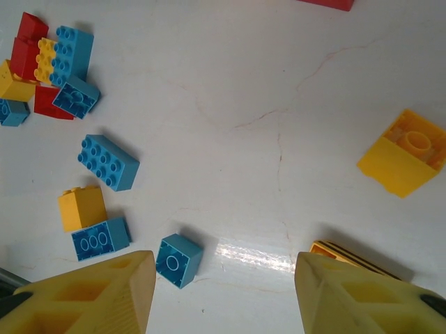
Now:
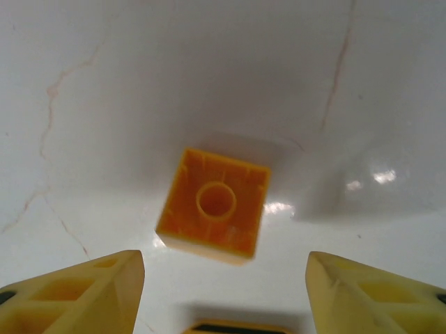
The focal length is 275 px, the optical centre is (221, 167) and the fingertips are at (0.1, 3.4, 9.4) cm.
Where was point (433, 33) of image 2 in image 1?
out of view
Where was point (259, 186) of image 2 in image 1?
out of view
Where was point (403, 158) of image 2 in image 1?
out of view
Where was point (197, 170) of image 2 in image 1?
[409, 122]
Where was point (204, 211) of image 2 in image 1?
[410, 143]
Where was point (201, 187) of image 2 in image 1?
[410, 131]
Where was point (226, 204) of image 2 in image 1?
[425, 145]
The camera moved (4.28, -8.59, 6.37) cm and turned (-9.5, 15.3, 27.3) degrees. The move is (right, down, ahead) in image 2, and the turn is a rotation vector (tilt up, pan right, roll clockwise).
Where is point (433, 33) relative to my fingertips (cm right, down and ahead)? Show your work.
In image 1: out of view, so can't triangulate
Depth by eye ≈ 8.0 cm
Right of the camera = (x - centre x) * depth / focal length = (433 - 221) * 8.0 / 275 = 6.2 cm
Down from the camera = (y - centre y) * depth / focal length = (33 - 167) * 8.0 / 275 = -3.9 cm
From the fingertips = (right, down, depth) - fingertips = (6.2, -3.9, 8.0) - (0.1, 3.4, 9.4) = (6.1, -7.3, -1.4) cm
Between the fingers? no
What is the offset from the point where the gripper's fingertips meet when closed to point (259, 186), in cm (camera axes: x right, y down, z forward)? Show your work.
In image 1: out of view, so can't triangulate
Depth by eye ≈ 9.3 cm
Right of the camera = (x - centre x) * depth / focal length = (259 - 221) * 9.3 / 275 = 1.3 cm
Down from the camera = (y - centre y) * depth / focal length = (186 - 167) * 9.3 / 275 = 0.6 cm
From the fingertips = (right, down, depth) - fingertips = (1.3, 0.6, 9.3) - (0.1, 3.4, 9.4) = (1.2, -2.8, -0.1) cm
Between the fingers? no
